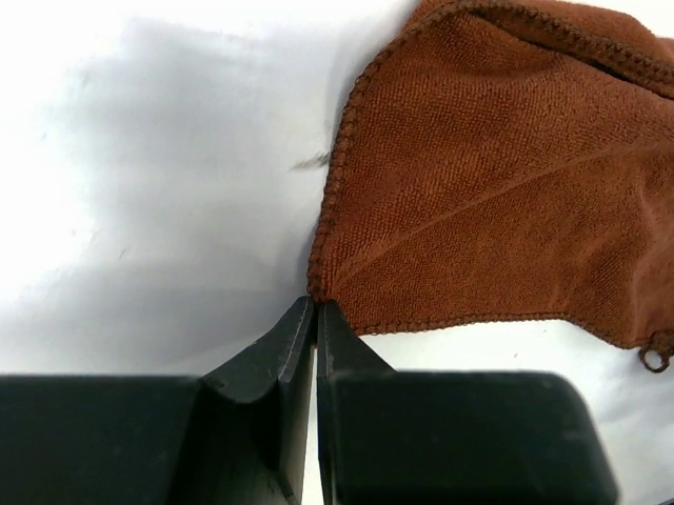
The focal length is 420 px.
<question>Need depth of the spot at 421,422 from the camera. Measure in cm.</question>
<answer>Roughly 3.2 centimetres.</answer>
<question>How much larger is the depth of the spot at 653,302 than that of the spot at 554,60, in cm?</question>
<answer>The spot at 653,302 is farther by 9.1 centimetres.</answer>
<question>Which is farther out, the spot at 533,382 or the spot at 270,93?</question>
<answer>That's the spot at 270,93.</answer>
